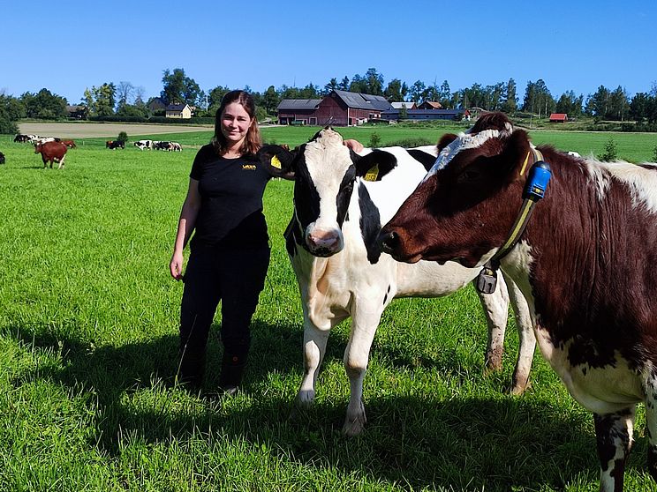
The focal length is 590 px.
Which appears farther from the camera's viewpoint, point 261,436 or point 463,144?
point 261,436

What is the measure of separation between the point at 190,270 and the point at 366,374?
1711mm

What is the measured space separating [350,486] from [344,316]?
1.36m

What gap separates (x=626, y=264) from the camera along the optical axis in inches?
102

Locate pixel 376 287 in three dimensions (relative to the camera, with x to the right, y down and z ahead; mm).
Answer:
(346, 300, 4236)

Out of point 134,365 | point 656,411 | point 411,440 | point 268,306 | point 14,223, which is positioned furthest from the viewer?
point 14,223

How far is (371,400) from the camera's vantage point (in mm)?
4519

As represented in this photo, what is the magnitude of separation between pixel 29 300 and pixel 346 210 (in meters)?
4.50

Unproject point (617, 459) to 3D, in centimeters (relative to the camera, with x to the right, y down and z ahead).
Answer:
(154, 114, 307)

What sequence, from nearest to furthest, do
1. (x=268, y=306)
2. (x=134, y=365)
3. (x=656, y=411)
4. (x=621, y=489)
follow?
(x=656, y=411) → (x=621, y=489) → (x=134, y=365) → (x=268, y=306)

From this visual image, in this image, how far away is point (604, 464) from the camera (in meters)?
3.11

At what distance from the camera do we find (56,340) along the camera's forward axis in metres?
5.62

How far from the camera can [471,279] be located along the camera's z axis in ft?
17.3

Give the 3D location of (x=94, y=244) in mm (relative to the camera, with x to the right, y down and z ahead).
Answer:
(-3783, -22, 9889)

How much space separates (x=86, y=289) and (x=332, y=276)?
13.7 feet

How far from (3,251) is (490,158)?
860 cm

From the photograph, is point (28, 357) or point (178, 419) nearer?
point (178, 419)

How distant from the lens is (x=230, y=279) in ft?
14.6

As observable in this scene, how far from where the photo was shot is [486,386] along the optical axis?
482 centimetres

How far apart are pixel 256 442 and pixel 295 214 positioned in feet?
5.15

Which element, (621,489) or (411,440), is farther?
(411,440)

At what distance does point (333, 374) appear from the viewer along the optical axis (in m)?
5.02

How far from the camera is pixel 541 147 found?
9.28 ft
